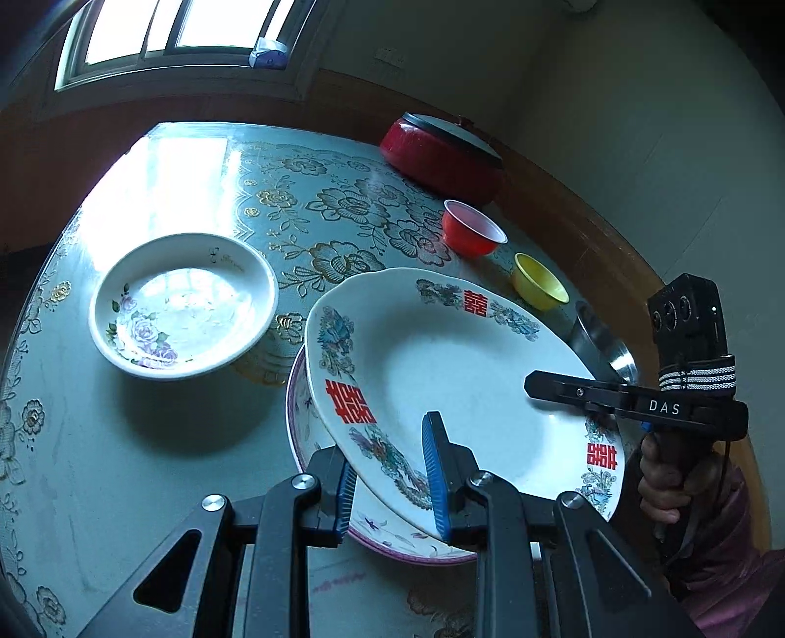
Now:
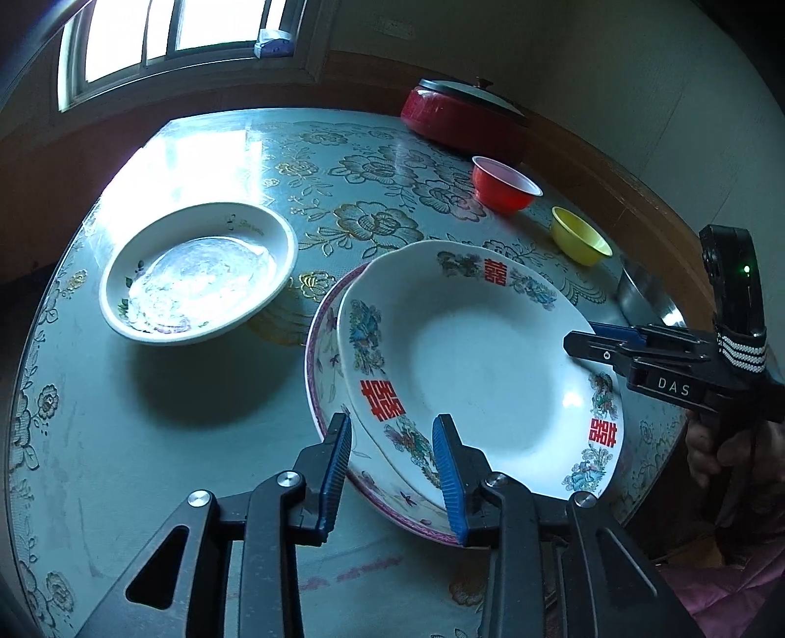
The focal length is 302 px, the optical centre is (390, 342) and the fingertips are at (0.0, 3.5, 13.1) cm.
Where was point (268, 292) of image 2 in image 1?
[249, 336]
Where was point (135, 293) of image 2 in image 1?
[121, 319]
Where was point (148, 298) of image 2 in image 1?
[135, 325]
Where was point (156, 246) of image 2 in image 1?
[141, 271]
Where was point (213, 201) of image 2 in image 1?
[197, 231]
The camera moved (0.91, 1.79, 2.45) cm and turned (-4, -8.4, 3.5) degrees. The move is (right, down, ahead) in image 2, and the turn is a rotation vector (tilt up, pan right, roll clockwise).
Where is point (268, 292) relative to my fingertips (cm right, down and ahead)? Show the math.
In image 1: (249, 336)
Lens distortion: too large to triangulate
Depth ≈ 16.3 cm
Right of the camera ≈ -7.1 cm
Down from the camera ≈ -2.9 cm
Offset = (right, down, depth) − fingertips = (-7.1, -2.9, 16.3) − (0.0, 3.5, 13.1) = (-7.1, -6.4, 3.2) cm
Between the fingers? no
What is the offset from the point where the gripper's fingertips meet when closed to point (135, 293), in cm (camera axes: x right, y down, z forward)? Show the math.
In image 1: (121, 319)
Lens distortion: too large to triangulate
Depth ≈ 15.8 cm
Right of the camera ≈ -18.5 cm
Down from the camera ≈ -3.5 cm
Offset = (right, down, depth) − fingertips = (-18.5, -3.5, 15.8) − (0.0, 3.5, 13.1) = (-18.5, -7.0, 2.7) cm
Between the fingers? no
